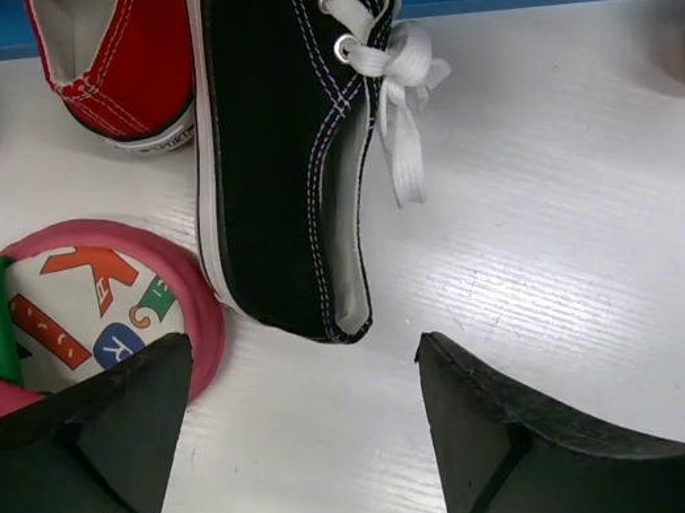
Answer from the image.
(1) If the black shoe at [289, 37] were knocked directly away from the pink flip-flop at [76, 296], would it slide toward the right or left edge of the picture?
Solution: right
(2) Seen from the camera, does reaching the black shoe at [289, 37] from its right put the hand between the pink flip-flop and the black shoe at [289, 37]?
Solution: no
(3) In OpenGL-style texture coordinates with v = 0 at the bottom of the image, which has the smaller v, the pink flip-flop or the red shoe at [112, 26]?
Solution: the pink flip-flop
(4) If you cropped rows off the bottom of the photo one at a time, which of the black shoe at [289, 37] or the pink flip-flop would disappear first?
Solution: the pink flip-flop
